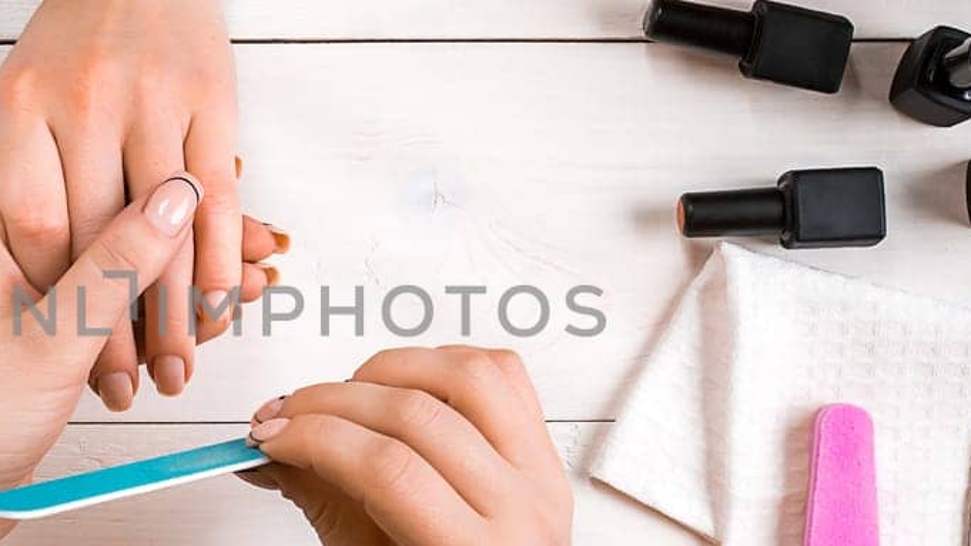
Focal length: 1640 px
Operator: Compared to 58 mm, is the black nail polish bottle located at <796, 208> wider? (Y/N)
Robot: N
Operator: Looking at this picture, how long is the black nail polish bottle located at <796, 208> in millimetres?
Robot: 70
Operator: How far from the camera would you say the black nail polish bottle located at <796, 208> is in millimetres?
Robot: 556
